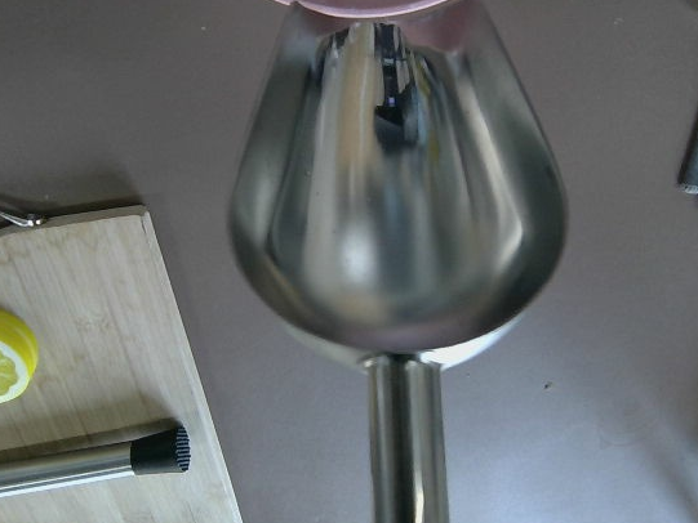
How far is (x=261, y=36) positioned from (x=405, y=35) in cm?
19.3

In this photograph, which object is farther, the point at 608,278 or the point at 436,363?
the point at 608,278

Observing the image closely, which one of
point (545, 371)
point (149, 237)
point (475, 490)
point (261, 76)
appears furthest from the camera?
point (475, 490)

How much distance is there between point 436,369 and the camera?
13.0 cm

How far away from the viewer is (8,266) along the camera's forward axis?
1.208ft

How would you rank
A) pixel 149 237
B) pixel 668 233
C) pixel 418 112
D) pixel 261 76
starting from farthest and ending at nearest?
pixel 668 233, pixel 149 237, pixel 261 76, pixel 418 112

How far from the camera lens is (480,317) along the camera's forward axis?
0.139 m

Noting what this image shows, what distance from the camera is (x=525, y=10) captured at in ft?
1.134

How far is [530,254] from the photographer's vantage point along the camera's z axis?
15.0 centimetres

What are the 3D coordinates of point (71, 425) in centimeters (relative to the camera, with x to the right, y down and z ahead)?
(-19.8, 11.8, 43.1)

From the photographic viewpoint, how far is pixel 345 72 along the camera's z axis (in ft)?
0.531

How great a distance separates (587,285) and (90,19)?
371 mm

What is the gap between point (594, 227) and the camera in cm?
42.0

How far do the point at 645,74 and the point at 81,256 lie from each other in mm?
370

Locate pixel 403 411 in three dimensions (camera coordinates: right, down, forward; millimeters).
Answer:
(11, 31, 122)

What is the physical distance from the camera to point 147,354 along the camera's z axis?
0.411 meters

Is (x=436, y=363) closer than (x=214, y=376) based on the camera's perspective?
Yes

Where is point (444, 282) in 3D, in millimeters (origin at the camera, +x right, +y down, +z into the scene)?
(22, 5, 139)

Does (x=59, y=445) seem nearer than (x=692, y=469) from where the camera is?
Yes

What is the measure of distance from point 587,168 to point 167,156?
0.273 meters

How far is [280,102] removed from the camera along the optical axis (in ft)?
0.551

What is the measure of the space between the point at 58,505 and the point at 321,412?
0.698 ft
